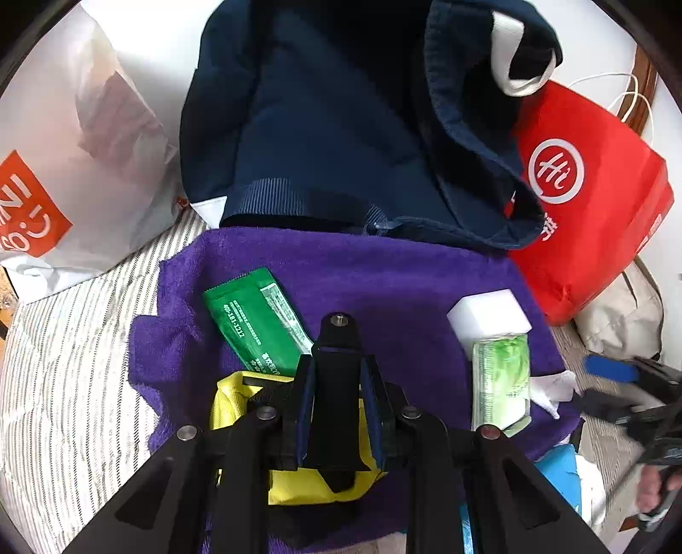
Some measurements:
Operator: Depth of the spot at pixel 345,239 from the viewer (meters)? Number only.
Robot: 0.21
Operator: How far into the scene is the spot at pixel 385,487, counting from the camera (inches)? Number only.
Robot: 5
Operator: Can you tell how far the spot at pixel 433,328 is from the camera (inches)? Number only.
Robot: 8
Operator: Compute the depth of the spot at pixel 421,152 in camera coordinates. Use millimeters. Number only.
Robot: 240
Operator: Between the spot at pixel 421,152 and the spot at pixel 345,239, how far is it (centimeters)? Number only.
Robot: 14
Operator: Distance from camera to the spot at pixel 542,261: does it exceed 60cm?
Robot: nope
